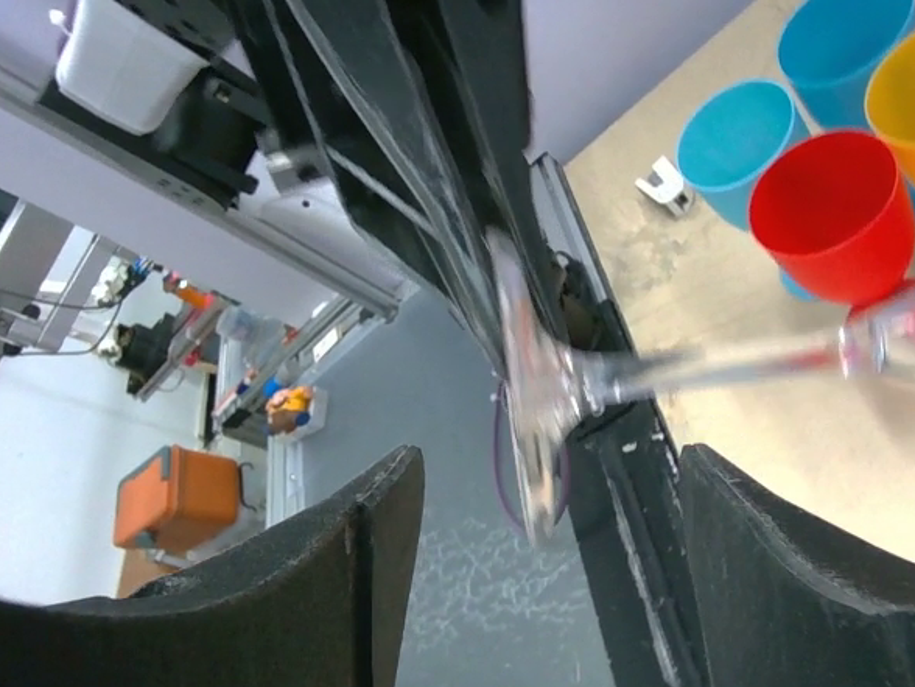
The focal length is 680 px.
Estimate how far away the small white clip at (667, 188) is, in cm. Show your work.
Physical size ~ 5.2 cm
Opposite edges: (652, 173), (688, 209)
Apparent size = sqrt((688 - 652)**2 + (209 - 173)**2) = 51 px
Depth = focal length * physical size / apparent size = 680 * 5.2 / 51 = 69.3 cm
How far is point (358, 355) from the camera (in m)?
0.947
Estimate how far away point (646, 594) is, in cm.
52.8
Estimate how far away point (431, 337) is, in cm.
84.8
